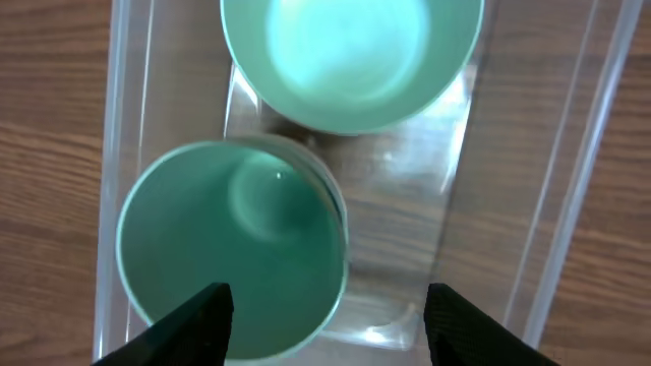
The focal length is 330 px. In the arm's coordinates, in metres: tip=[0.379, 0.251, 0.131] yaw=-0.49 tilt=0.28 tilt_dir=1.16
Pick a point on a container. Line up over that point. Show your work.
Container: at (464, 182)
Where the gripper would land: (327, 202)
Offset right in the picture ≈ 0.093 m
Offset up in the picture ≈ 0.015 m
Picture right, in the arm's axes = (cos(yaw), sin(yaw)) = (cos(-0.49), sin(-0.49)) = (0.882, -0.471)
Picture up, in the arm's axes = (-sin(yaw), cos(yaw)) = (0.471, 0.882)
Move = offset right × picture right + offset up × picture up = 0.093 × (0.882, -0.471) + 0.015 × (0.471, 0.882) = (0.089, -0.031) m
Target = tip + move = (0.379, 0.251) + (0.089, -0.031) = (0.468, 0.220) m
Distance to move = √(0.089² + (-0.031)²) = 0.094 m
Already lined up (within 0.02 m)? 0.094 ≥ 0.02, so no
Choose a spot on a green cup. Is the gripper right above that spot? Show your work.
Green cup: at (349, 62)
Where the gripper would land: (327, 202)
Offset right in the picture ≈ 0.013 m
Offset up in the picture ≈ 0.091 m
Picture right, in the arm's axes = (cos(yaw), sin(yaw)) = (cos(-0.49), sin(-0.49)) = (0.882, -0.471)
Picture up, in the arm's axes = (-sin(yaw), cos(yaw)) = (0.471, 0.882)
Move = offset right × picture right + offset up × picture up = 0.013 × (0.882, -0.471) + 0.091 × (0.471, 0.882) = (0.054, 0.074) m
Target = tip + move = (0.379, 0.251) + (0.054, 0.074) = (0.433, 0.325) m
Distance to move = √(0.054² + 0.074²) = 0.092 m
Lined up (within 0.02 m)? 0.092 ≥ 0.02, so no
